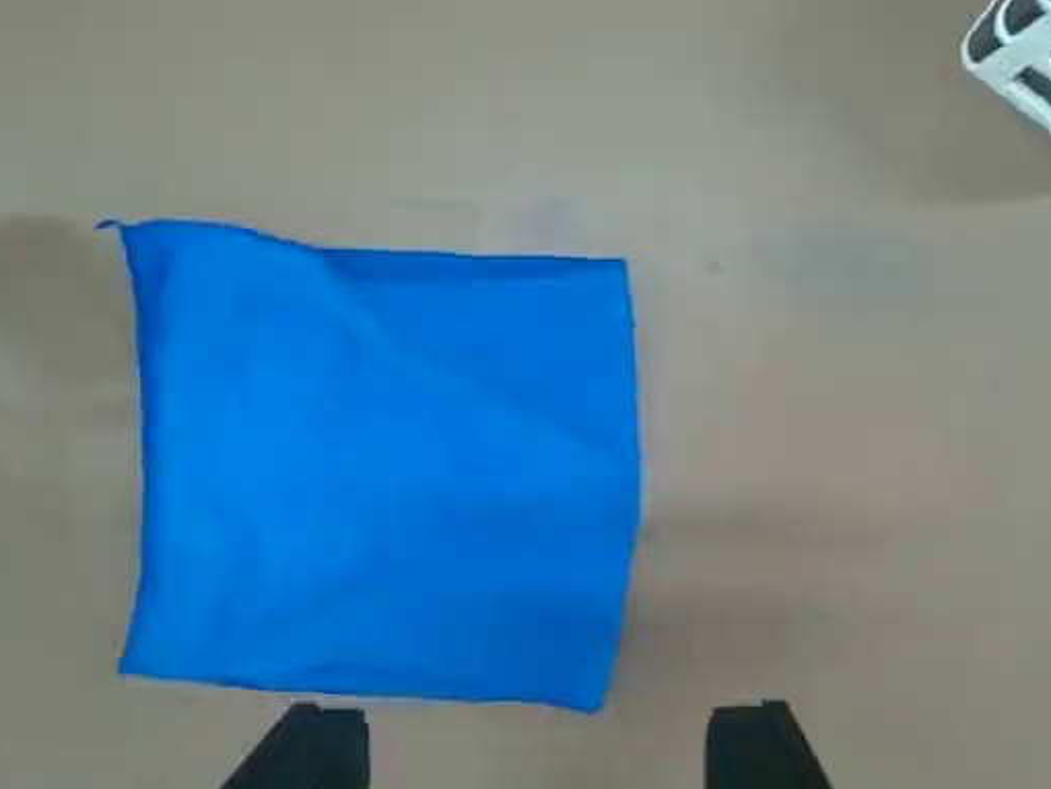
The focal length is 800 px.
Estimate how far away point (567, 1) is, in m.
0.56
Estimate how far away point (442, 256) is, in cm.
58.7
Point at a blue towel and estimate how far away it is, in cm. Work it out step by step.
Location: (392, 464)
Endpoints: (143, 450), (639, 481)
Size in the image = √((639 - 143)² + (481 - 450)²) = 497 px
Actual size ≈ 37.8 cm
Distance from the camera = focal length · actual size / size in the image = 800 · 37.8 / 497 = 60.8 cm
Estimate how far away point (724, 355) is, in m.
0.60
